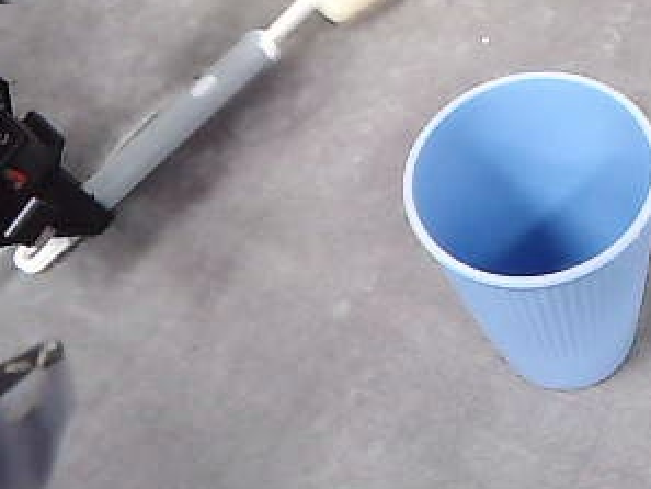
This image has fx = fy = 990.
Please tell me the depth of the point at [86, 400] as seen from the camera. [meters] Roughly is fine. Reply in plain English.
Its depth is about 0.44 metres.

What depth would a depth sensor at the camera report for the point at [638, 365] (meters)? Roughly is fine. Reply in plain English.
Depth: 0.37 metres.

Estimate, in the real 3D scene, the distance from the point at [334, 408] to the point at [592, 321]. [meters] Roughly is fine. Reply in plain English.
approx 0.13 metres

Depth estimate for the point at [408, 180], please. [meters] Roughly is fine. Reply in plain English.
Approximately 0.31 metres.

